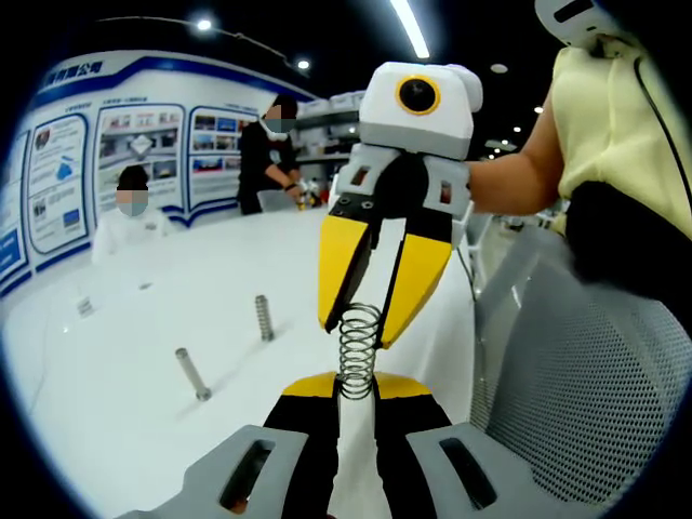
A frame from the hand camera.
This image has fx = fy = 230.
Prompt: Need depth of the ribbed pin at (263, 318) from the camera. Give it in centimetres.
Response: It's roughly 24.5 centimetres from the lens.

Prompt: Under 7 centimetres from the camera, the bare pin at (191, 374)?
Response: no

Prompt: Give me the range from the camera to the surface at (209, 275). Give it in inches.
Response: About 16.9 inches.

